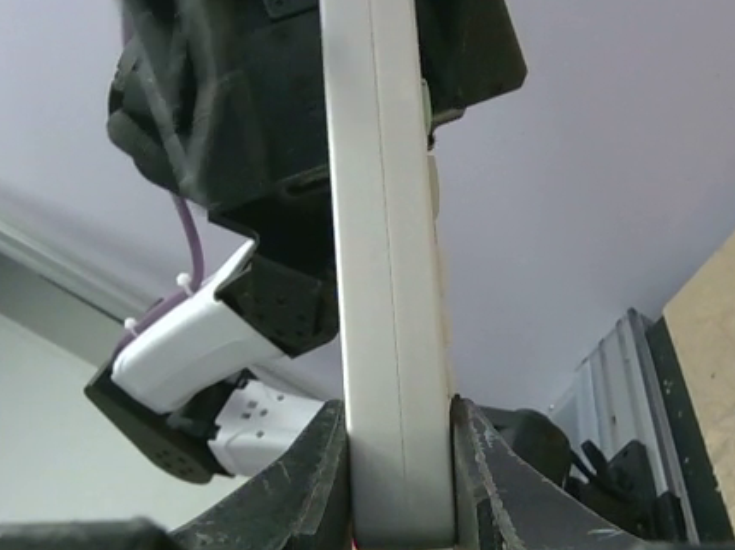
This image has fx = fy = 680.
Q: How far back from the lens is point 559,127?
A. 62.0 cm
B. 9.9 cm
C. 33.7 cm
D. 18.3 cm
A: A.
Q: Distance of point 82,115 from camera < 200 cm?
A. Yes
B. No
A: A.
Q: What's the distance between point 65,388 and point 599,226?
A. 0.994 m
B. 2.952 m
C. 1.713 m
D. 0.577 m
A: B.
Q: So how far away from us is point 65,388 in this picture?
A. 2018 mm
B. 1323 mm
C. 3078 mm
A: C.
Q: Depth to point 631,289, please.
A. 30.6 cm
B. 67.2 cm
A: B.
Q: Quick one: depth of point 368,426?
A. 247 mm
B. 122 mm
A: B.
